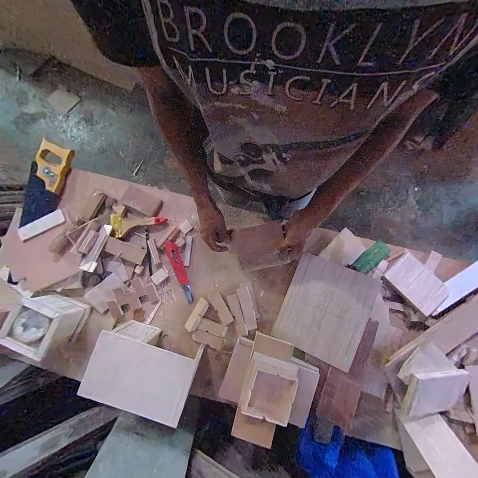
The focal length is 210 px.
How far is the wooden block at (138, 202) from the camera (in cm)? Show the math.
Endpoints: (124, 192), (159, 210)
Real size ≈ 11.8 cm
Size in the image = √((159 − 124)² + (210 − 192)²) = 39 px
Distance = focal length × real size ÷ size in the image = 210 × 11.8 ÷ 39 = 63.5 cm
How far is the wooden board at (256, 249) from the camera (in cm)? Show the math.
Endpoints: (229, 248), (283, 234)
Real size ≈ 14.3 cm
Size in the image = √((283 − 229)² + (248 − 234)²) = 56 px
Distance = focal length × real size ÷ size in the image = 210 × 14.3 ÷ 56 = 53.6 cm
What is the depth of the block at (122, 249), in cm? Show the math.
Endpoints: (106, 243), (145, 257)
Real size ≈ 11.5 cm
Size in the image = √((145 − 106)² + (257 − 243)²) = 41 px
Distance = focal length × real size ÷ size in the image = 210 × 11.5 ÷ 41 = 58.9 cm
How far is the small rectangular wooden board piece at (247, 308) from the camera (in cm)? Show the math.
Endpoints: (241, 285), (253, 330)
Real size ≈ 13.1 cm
Size in the image = √((253 − 241)² + (330 − 285)²) = 47 px
Distance = focal length × real size ÷ size in the image = 210 × 13.1 ÷ 47 = 58.5 cm
